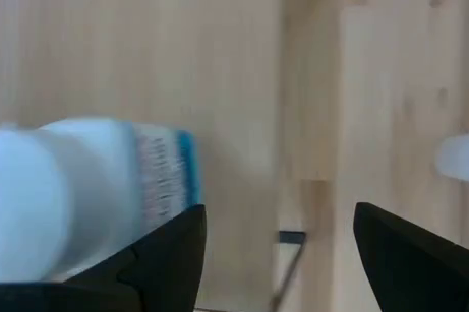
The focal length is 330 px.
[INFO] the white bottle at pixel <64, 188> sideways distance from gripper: 2.2 inches to the left
